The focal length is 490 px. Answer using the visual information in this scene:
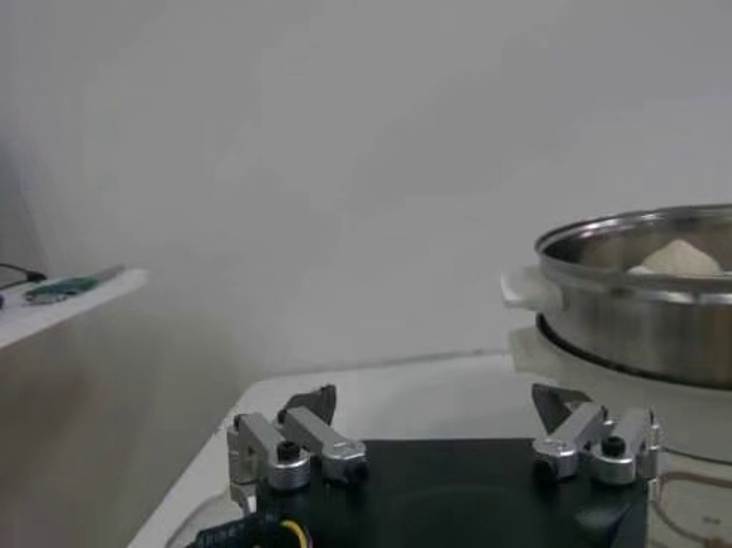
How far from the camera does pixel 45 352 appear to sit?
84.7 centimetres

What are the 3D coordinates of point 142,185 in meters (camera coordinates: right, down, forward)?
(-0.332, -0.132, 0.762)

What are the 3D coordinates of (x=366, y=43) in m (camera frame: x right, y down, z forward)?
(0.001, -0.313, 0.674)

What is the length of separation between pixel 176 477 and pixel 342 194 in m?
0.57

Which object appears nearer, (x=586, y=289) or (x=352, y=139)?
(x=586, y=289)

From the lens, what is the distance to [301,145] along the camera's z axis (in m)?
0.72

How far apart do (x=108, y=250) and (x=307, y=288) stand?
0.32m

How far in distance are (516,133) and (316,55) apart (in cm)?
29.6

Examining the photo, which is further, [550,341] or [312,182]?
[312,182]

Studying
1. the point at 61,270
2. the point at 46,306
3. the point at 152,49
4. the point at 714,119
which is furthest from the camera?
the point at 61,270

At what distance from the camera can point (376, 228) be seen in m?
0.73

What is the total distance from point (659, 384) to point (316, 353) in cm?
55.6

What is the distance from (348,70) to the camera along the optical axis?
2.250 feet

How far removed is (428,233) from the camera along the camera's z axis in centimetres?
72.2

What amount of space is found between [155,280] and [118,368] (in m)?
0.17

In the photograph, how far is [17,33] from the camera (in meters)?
0.73

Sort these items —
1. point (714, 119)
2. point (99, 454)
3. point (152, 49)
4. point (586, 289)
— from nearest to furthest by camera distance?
point (586, 289) → point (714, 119) → point (152, 49) → point (99, 454)

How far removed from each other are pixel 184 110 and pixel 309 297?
1.058ft

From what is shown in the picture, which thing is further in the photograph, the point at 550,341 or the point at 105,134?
the point at 105,134

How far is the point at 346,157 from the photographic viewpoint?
713mm

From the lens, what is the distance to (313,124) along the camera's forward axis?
708 mm

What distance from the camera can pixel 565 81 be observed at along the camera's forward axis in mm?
649

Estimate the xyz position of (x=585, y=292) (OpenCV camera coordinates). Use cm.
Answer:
(15.9, 1.3, 34.3)
